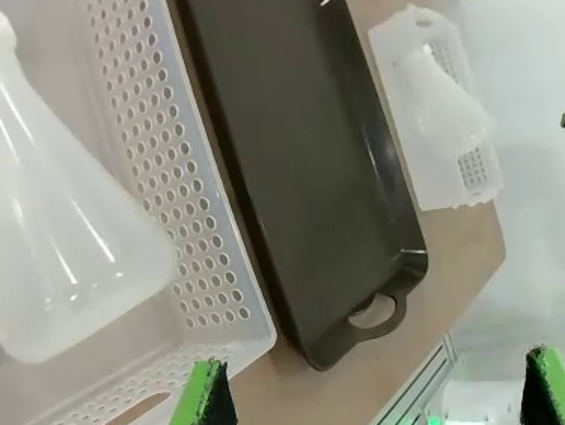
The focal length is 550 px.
What's the length of the vector from the dark brown tray located at x=300, y=140 to pixel x=190, y=266? 229mm
Relative to the camera, is the dark brown tray located at x=300, y=140 nearer than pixel x=8, y=275? No
What depth does the camera see pixel x=449, y=258 at? Looks like 782mm.
Estimate depth: pixel x=330, y=148. Roughly 579mm from the viewpoint.
Range to pixel x=2, y=26? Estimated at 250mm.
Need the camera-distance difference: pixel x=190, y=266 minus pixel x=83, y=300. Roughly 118mm.
Work out how far pixel x=393, y=293 is from the camera's viewpoint. I'd estimate 586mm.
